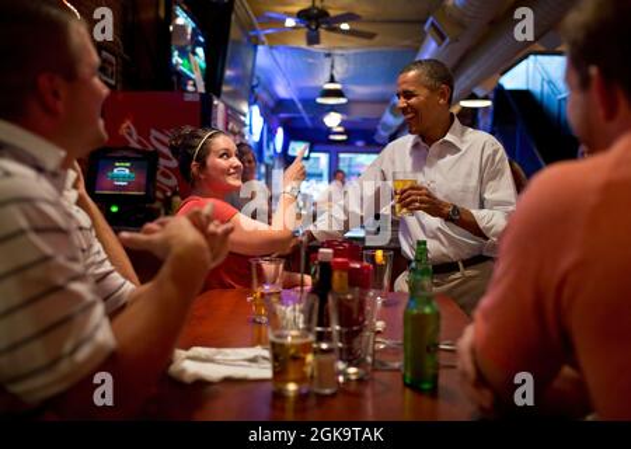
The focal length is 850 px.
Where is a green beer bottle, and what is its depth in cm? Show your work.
Position in the image: (421, 326)
Opposite edges: (421, 240), (421, 390)
Apparent size = 390 - 240 = 150 px
True size ≈ 24.8 cm
Depth = focal length · true size / apparent size = 850 · 24.8 / 150 = 140.5 cm
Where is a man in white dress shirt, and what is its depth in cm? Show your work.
Position in the image: (445, 185)
Opposite edges: (414, 62), (467, 312)
Apparent size = √((467 - 414)² + (312 - 62)²) = 256 px
True size ≈ 78.2 cm
Depth = focal length · true size / apparent size = 850 · 78.2 / 256 = 259.6 cm
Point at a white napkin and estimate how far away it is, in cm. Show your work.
Position in the image: (220, 364)
Opposite edges: (168, 368), (271, 364)
Apparent size = √((271 - 168)² + (368 - 364)²) = 103 px
True size ≈ 18.0 cm
Depth = focal length · true size / apparent size = 850 · 18.0 / 103 = 148.5 cm
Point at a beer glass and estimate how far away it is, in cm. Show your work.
Position in the image: (292, 341)
Opposite edges: (290, 394), (293, 291)
Apparent size = √((293 - 290)² + (394 - 291)²) = 103 px
True size ≈ 16.9 cm
Depth = focal length · true size / apparent size = 850 · 16.9 / 103 = 139.5 cm
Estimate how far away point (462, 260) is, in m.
2.58
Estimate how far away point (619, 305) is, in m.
1.12
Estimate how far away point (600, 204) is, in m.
1.13
